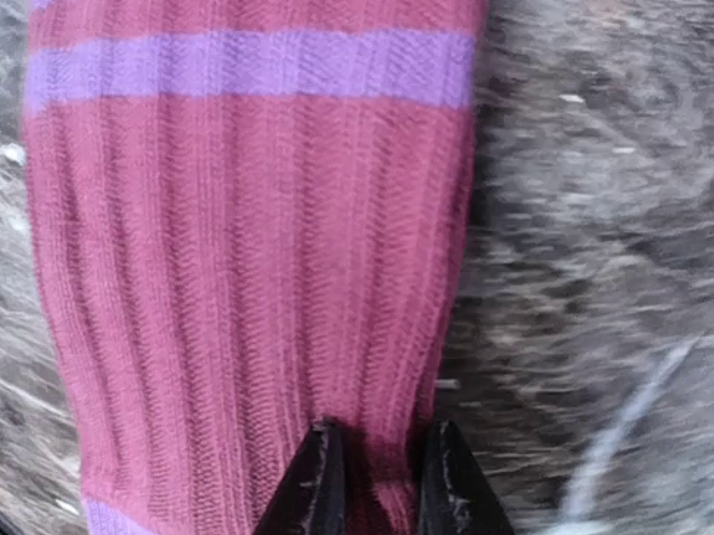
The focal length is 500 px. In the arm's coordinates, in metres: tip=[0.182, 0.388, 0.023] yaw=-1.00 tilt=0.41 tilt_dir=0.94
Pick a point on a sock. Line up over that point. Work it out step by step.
Sock: at (247, 102)
Where the gripper would land: (384, 452)
Error right in the image: about -0.021 m
Error up in the image: about 0.056 m
Image right, in the arm's axes = (cos(yaw), sin(yaw)) = (cos(-1.00), sin(-1.00)) = (0.540, -0.841)
Image up, in the arm's axes = (-sin(yaw), cos(yaw)) = (0.841, 0.540)
Move = error right * image right + error up * image up = -0.021 * (0.540, -0.841) + 0.056 * (0.841, 0.540) = (0.036, 0.048) m
New position = tip + move = (0.182, 0.388) + (0.036, 0.048) = (0.218, 0.436) m
Distance to move = sqrt(0.036^2 + 0.048^2) = 0.060 m
Lined up to begin with (within 0.02 m)? 0.060 >= 0.02, so no
